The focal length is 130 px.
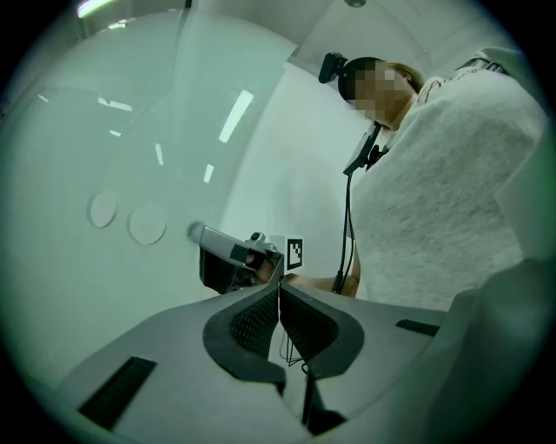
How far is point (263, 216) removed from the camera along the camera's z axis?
41.9 cm

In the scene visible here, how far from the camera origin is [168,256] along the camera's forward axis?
0.979ft

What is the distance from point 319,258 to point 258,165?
421 millimetres

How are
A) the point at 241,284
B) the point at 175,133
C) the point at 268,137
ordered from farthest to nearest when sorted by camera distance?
the point at 268,137
the point at 175,133
the point at 241,284

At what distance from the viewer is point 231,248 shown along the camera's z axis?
168mm

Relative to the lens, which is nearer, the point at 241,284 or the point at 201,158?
the point at 241,284

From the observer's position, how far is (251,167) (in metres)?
0.408

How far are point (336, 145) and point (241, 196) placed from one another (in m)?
0.555

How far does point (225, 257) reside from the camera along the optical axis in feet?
0.532

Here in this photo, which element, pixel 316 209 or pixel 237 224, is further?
pixel 316 209

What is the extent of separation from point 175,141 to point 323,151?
0.581 m

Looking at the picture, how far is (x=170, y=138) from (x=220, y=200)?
0.262m

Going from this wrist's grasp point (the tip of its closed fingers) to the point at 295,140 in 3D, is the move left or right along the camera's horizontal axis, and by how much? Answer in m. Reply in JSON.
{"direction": "right", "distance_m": 0.064}

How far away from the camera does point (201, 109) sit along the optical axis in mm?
343

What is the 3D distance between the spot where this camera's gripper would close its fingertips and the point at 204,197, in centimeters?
33.9

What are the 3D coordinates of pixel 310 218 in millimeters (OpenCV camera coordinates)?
(122, -12, 488)

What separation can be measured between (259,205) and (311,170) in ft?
0.877

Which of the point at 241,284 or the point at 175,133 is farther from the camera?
the point at 175,133

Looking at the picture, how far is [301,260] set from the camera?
0.819ft

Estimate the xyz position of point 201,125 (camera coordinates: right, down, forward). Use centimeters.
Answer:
(-25.7, -32.0, 34.1)

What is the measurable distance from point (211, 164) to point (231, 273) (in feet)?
1.089

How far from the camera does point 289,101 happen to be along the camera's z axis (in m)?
0.522

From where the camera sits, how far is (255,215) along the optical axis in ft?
1.342

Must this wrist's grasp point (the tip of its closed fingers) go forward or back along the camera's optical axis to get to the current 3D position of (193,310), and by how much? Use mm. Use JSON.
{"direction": "back", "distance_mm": 48}

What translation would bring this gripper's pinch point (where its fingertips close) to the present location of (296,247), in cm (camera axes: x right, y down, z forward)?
(2.6, -0.4, 13.2)

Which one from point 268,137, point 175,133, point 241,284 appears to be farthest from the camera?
point 268,137

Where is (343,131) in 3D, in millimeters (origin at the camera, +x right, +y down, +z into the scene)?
(377, -523, 627)
